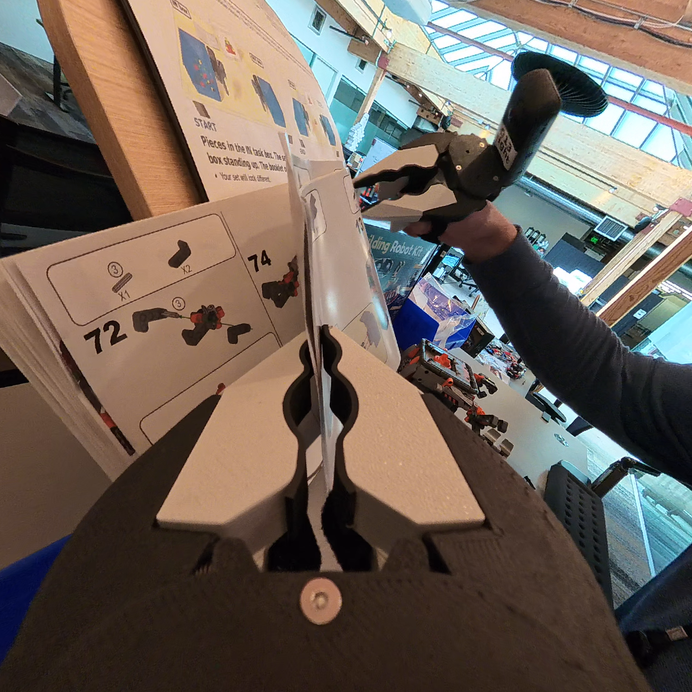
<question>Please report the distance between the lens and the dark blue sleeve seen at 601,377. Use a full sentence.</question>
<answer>The distance between the lens and the dark blue sleeve seen at 601,377 is 45.6 cm.</answer>
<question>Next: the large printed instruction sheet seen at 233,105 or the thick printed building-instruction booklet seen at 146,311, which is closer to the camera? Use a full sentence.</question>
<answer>Between the large printed instruction sheet seen at 233,105 and the thick printed building-instruction booklet seen at 146,311, the one more in the foreground is the thick printed building-instruction booklet.</answer>
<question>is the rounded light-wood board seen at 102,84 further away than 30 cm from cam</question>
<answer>No</answer>
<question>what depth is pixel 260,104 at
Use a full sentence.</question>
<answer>Pixel 260,104 sits 20.8 cm from the camera.</answer>
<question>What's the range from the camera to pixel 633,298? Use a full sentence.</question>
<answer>Measured from the camera, pixel 633,298 is 359.1 cm away.</answer>
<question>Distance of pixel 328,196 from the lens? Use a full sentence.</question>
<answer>Along the camera's viewing axis, pixel 328,196 is 17.0 cm out.</answer>
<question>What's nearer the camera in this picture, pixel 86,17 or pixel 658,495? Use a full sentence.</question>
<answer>From the camera's viewpoint, the closer of pixel 86,17 and pixel 658,495 is pixel 86,17.</answer>
